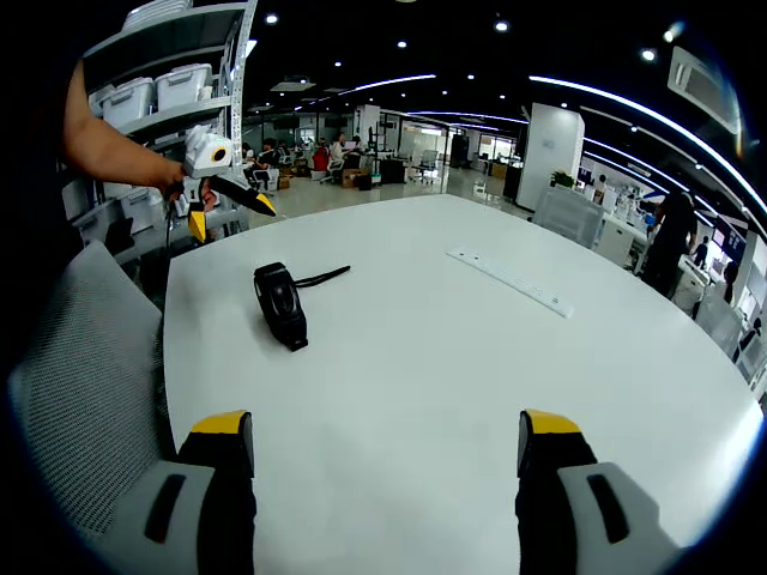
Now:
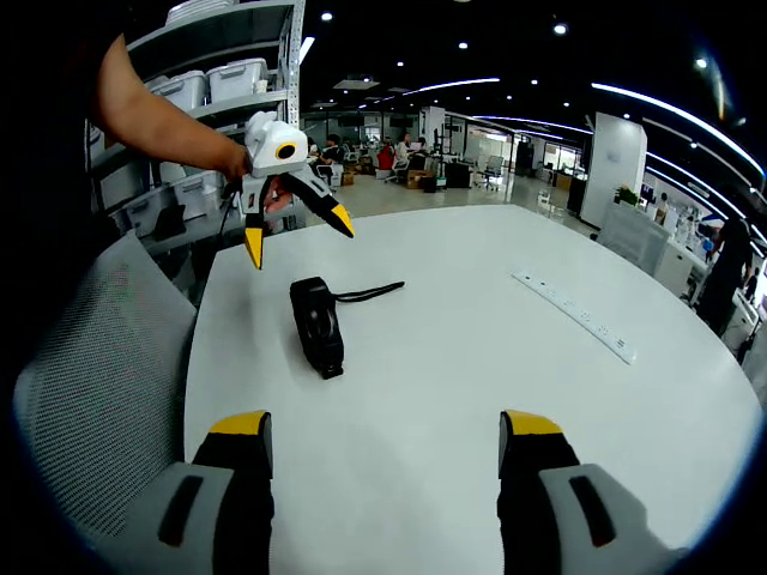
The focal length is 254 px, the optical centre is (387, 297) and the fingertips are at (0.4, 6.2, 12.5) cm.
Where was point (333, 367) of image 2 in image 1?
[299, 339]
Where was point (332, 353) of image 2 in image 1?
[297, 328]
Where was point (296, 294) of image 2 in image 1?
[260, 277]
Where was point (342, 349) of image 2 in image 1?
[305, 324]
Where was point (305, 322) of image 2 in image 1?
[270, 299]
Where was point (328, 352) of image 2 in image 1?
[294, 327]
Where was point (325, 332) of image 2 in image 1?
[289, 308]
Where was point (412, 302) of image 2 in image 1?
[362, 284]
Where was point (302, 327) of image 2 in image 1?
[267, 306]
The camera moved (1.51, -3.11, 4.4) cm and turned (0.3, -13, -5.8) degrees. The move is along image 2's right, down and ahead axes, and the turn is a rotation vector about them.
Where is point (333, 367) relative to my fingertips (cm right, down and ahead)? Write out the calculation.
Match in image 1: (299, 339)
Lens distortion: small
Without the rotation = (299, 339) rotated by (-0.3, 13, 5.8) degrees = (356, 332)
Shift in y = 332 − 367 = -35 px
Pixels from centre = 332 − 297 = 35 px
Depth = (focal length × move down − pixels from centre × move ahead) ÷ shift = (254 × (-3.11) − 35 × 4.4) ÷ (-35) = (-789.94 − 154) ÷ (-35) = -943.94 ÷ (-35) = 27.0 cm
Right of the camera ≈ -6.0 cm
Down from the camera ≈ 7.8 cm
From the fingertips = (right, down, depth) − fingertips = (-6.0, 7.8, 27.0) − (0.4, 6.2, 12.5) = (-6.4, 1.6, 14.5) cm
If I closed now, would that point be between the fingertips? no
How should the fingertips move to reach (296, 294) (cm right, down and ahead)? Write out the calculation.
Match in image 1: (260, 277)
Lens distortion: too large to triangulate
Depth by eye ≈ 25.5 cm
Right of the camera ≈ -9.5 cm
Down from the camera ≈ -0.3 cm
From the fingertips = (right, down, depth) − fingertips = (-9.5, -0.3, 25.5) − (0.4, 6.2, 12.5) = (-9.9, -6.5, 13.0) cm
If I closed now, would that point be between the fingertips? no
